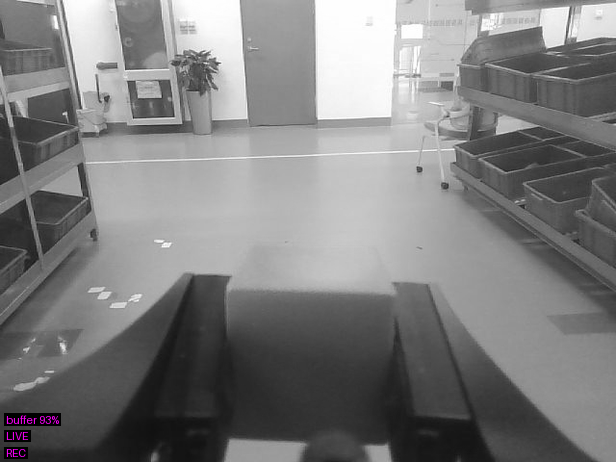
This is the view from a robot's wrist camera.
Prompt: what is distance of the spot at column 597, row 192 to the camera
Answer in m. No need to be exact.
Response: Roughly 1.9 metres

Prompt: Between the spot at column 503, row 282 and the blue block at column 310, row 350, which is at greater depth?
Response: The spot at column 503, row 282

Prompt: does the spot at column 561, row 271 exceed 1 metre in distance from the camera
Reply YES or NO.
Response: YES

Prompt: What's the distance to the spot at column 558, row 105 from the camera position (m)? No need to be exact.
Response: Roughly 2.1 metres

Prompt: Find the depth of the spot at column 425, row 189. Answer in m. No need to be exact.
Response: Roughly 3.4 metres

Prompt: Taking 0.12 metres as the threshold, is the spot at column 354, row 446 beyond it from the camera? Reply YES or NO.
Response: NO

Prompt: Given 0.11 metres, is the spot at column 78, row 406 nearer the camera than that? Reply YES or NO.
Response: YES

